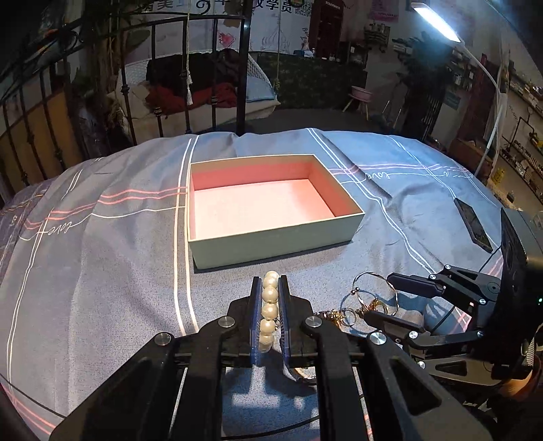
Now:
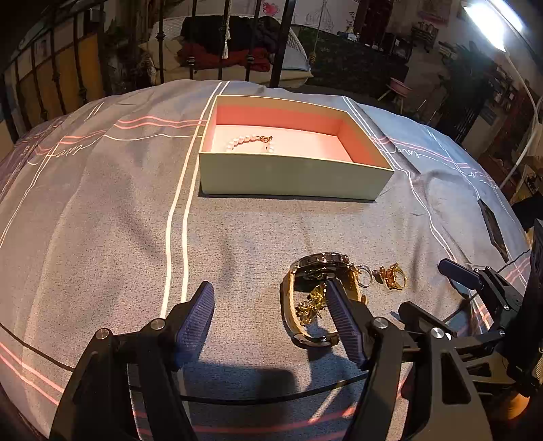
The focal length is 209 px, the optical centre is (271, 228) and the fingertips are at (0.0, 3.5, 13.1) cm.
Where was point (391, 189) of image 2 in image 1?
[365, 224]
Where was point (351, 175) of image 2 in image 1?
[326, 229]
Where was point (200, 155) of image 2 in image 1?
[189, 241]
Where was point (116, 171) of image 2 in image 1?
[113, 254]
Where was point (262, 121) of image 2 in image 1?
[236, 180]
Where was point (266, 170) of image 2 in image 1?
[250, 243]
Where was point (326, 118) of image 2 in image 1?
[295, 165]
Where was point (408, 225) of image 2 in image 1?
[384, 257]
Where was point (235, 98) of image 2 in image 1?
[208, 164]
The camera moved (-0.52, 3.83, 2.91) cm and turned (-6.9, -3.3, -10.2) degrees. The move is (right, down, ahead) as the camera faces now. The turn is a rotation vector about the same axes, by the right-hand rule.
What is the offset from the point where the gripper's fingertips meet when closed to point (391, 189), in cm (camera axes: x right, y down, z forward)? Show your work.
Same point in image 1: (365, 224)
Lens distortion: too large to triangulate
Estimated depth ~ 23.9 cm
Right of the camera ~ 15.8 cm
Down from the camera ~ -5.2 cm
Offset = (right, down, depth) - fingertips = (15.8, -5.2, 23.9) - (0.0, 3.5, 13.1) = (15.8, -8.7, 10.8) cm
Between the fingers? no
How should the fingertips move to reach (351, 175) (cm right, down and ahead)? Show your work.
Same point in image 1: (326, 229)
Lens distortion: too large to triangulate
Estimated depth ~ 19.1 cm
Right of the camera ~ 7.9 cm
Down from the camera ~ -5.2 cm
Offset = (right, down, depth) - fingertips = (7.9, -5.2, 19.1) - (0.0, 3.5, 13.1) = (7.9, -8.7, 6.0) cm
Between the fingers? no
